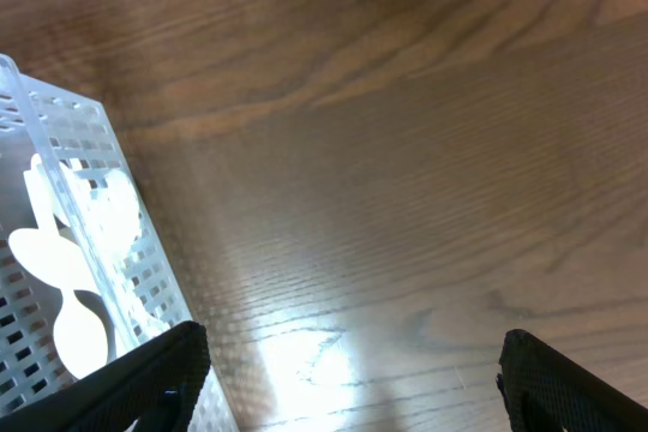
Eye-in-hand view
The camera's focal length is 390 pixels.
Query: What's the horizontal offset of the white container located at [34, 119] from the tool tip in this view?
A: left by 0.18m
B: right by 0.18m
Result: A
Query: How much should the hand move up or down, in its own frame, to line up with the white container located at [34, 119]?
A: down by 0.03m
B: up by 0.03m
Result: B
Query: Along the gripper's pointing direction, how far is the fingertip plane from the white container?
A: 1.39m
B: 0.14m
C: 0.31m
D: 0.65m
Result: B
